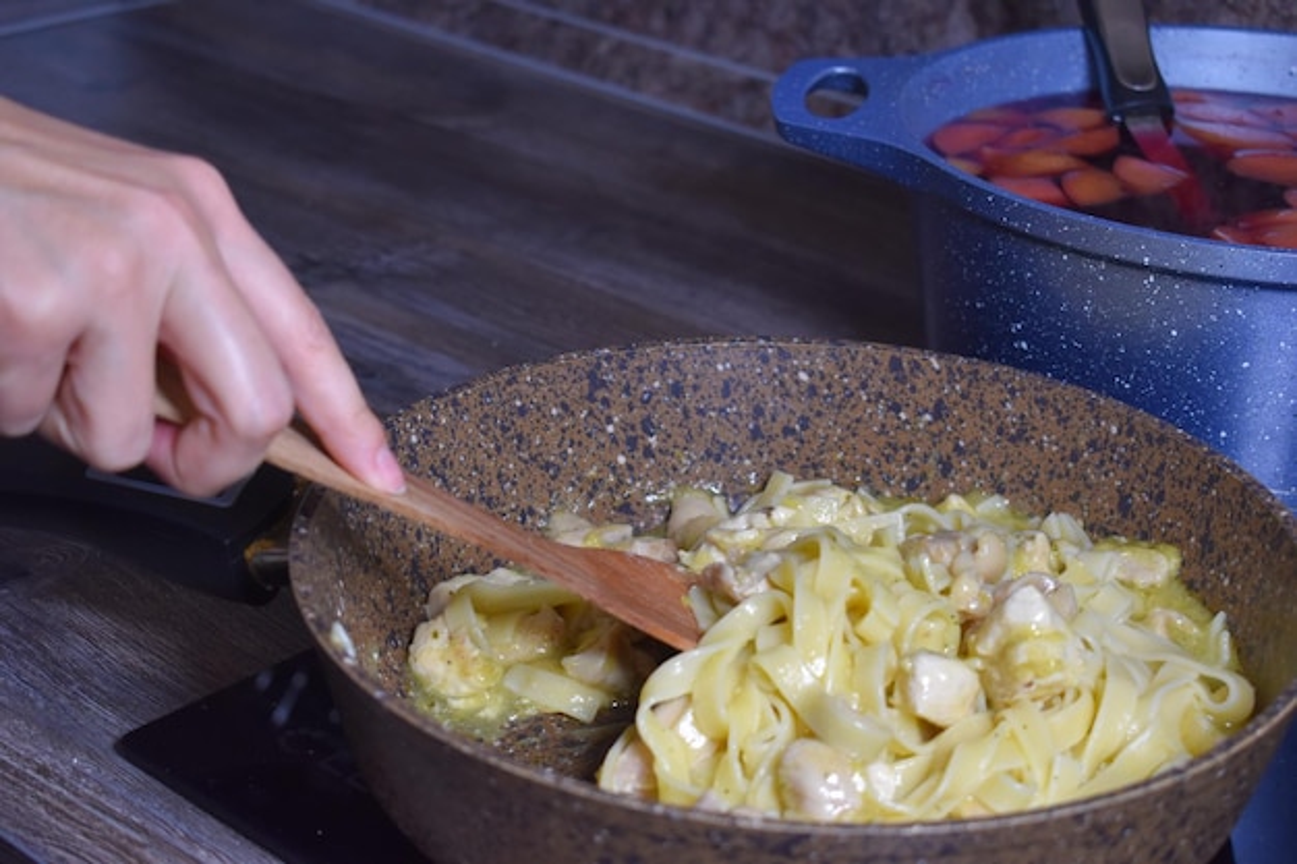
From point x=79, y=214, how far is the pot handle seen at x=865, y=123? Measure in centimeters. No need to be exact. 32
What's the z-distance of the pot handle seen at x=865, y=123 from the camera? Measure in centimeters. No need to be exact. 88
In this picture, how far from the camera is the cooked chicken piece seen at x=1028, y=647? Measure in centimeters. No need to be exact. 71
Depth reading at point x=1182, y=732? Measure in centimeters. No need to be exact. 72
